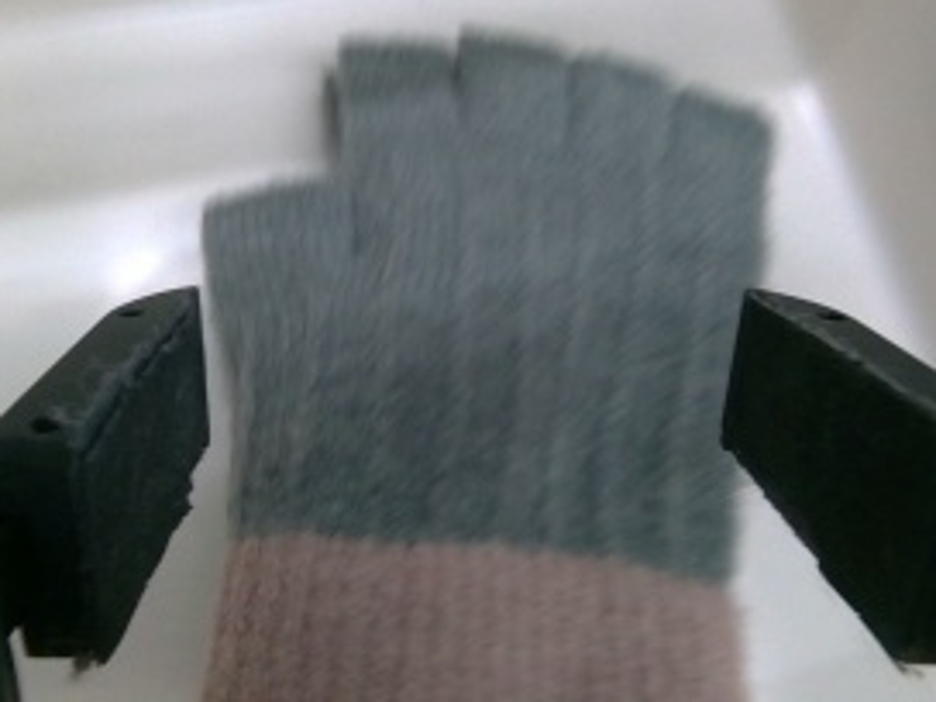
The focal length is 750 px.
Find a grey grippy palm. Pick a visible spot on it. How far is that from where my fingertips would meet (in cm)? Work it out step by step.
Where the fingertips would meet: at (466, 339), depth ≈ 11.4 cm
Grey grippy palm: at (476, 294), depth ≈ 16.4 cm
Forward = object depth - fingertip depth = 16.4 - 11.4 = 5.0 cm
Right of the fingertips ≈ 0.7 cm
Down from the fingertips ≈ -0.6 cm
Total distance = √(forward² + right² + down²) = √(5.0² + 0.7² + (-0.6)²) = 5.1 cm
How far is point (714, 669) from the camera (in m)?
0.14
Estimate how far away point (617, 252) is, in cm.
16.8
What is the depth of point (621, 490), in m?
0.16
